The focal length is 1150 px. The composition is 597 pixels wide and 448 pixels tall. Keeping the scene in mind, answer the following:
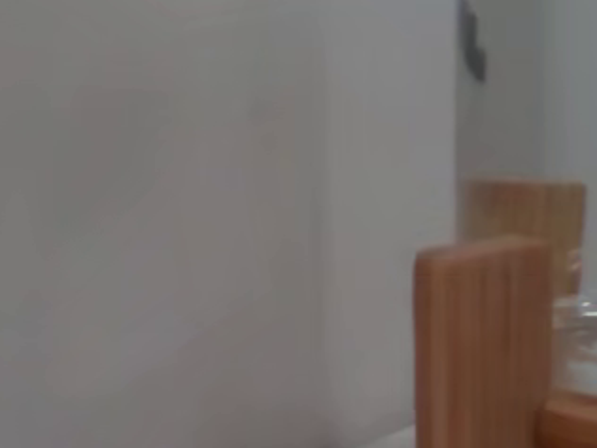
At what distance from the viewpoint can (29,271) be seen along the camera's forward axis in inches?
16.14

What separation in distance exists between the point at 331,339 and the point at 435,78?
0.136 m

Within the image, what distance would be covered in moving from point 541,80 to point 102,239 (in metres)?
0.196

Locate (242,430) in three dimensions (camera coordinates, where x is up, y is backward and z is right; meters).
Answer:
(-0.090, -0.497, -0.024)

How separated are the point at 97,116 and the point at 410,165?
0.183m

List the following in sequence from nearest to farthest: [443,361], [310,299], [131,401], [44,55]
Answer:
1. [443,361]
2. [44,55]
3. [131,401]
4. [310,299]

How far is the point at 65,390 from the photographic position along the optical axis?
42.9 centimetres

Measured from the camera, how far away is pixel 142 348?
17.78 inches

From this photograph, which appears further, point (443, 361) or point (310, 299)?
point (310, 299)

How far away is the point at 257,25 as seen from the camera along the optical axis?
470 millimetres

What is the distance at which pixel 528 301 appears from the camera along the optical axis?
0.912 feet

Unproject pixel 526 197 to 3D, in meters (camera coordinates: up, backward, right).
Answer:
(0.007, -0.299, 0.059)

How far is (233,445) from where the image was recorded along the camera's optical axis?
1.622 feet

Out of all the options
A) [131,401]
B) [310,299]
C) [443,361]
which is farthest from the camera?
[310,299]

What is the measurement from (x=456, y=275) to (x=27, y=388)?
20.9 centimetres

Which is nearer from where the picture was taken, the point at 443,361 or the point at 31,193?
the point at 443,361

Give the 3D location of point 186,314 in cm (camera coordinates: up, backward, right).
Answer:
(-3.7, -46.5, -4.6)

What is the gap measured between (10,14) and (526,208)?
193 mm

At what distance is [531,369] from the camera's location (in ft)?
0.921

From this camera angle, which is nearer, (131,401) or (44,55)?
(44,55)

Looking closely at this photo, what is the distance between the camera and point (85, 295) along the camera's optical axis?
429 millimetres

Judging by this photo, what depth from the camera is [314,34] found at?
49.4cm

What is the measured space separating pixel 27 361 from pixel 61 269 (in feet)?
0.117
